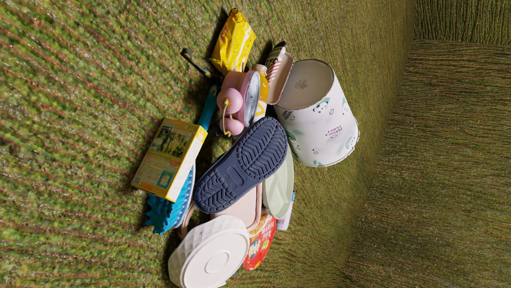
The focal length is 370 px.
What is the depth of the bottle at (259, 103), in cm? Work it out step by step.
Opposite edges: (258, 63), (237, 139)
Physical size across the line of sight ≈ 18.6 cm
Size in pixels = √((258 - 237)² + (139 - 63)²) = 79 px
Depth = focal length · physical size / size in pixels = 370 · 18.6 / 79 = 87.1 cm
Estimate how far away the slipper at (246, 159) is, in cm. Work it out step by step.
Opposite edges: (200, 210), (283, 129)
Physical size across the line of sight ≈ 25.1 cm
Size in pixels = √((283 - 200)² + (210 - 129)²) = 116 px
Depth = focal length · physical size / size in pixels = 370 · 25.1 / 116 = 80.1 cm
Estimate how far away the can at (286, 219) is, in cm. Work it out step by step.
Opposite edges: (293, 192), (284, 230)
Physical size across the line of sight ≈ 13.3 cm
Size in pixels = √((293 - 284)² + (230 - 192)²) = 39 px
Depth = focal length · physical size / size in pixels = 370 · 13.3 / 39 = 126.2 cm
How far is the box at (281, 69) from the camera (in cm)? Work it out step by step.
Opposite edges: (286, 44), (267, 98)
Physical size across the line of sight ≈ 14.9 cm
Size in pixels = √((286 - 267)² + (98 - 44)²) = 57 px
Depth = focal length · physical size / size in pixels = 370 · 14.9 / 57 = 96.7 cm
